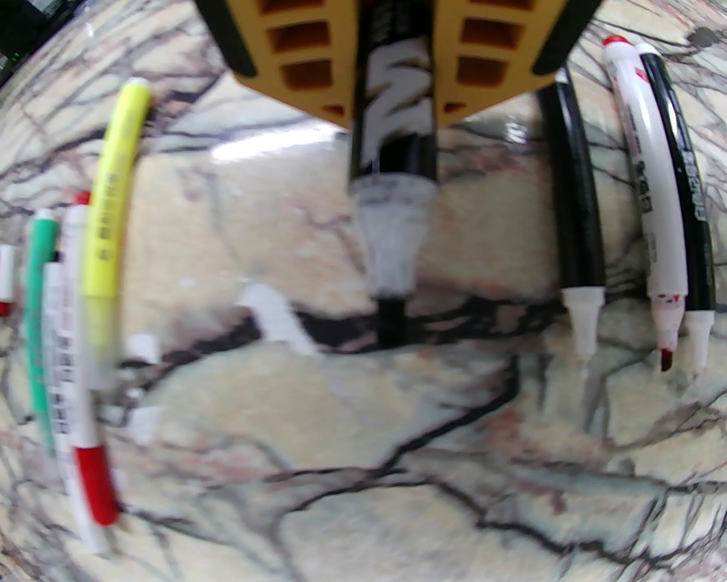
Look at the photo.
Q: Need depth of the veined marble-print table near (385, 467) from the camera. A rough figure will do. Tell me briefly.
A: 110 millimetres from the camera.
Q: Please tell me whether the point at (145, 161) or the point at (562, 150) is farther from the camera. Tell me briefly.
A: The point at (145, 161), by depth.
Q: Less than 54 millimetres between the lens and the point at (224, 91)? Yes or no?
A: No
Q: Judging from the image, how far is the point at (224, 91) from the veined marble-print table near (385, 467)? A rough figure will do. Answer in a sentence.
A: They're about 150 millimetres apart.
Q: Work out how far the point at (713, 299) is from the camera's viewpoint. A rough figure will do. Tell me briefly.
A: Depth: 94 millimetres.
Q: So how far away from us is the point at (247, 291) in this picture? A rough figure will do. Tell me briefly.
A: Around 115 millimetres.
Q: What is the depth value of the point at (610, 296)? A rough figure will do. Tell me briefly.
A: Roughly 109 millimetres from the viewpoint.
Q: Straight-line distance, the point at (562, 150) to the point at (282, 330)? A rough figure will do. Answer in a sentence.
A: The distance is about 102 millimetres.
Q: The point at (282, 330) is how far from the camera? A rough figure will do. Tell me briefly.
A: Roughly 114 millimetres.
